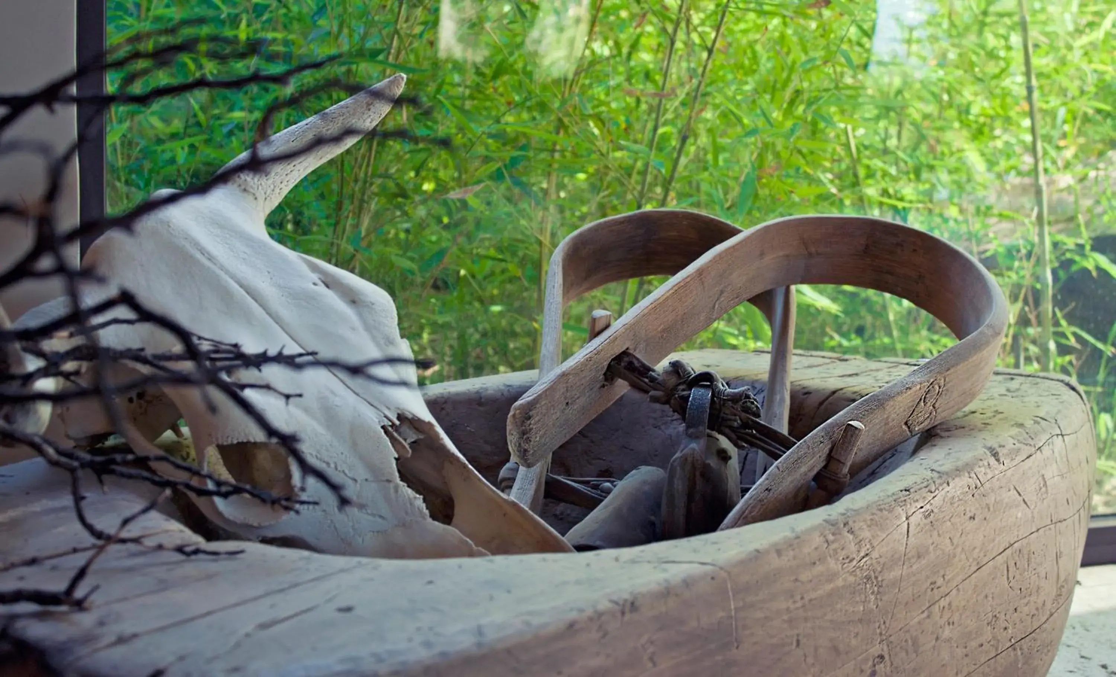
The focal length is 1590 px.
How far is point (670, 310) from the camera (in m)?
1.613
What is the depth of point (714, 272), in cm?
166.3
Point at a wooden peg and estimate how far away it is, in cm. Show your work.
Position in the image: (836, 466)
Edges: (811, 508), (859, 421)
Apparent span = √((859 - 811)² + (508 - 421)²) = 99 px
Real span ≈ 9.0 cm
Distance = focal length · real span / apparent span = 1590 · 9.0 / 99 = 144.5 cm
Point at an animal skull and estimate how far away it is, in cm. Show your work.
Position in the image: (298, 316)
Edges: (169, 191), (432, 553)
Apparent span = √((432 - 169)² + (553 - 191)²) = 447 px
Real span ≈ 36.9 cm
Distance = focal length · real span / apparent span = 1590 · 36.9 / 447 = 131.3 cm
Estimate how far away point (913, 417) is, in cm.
149.4
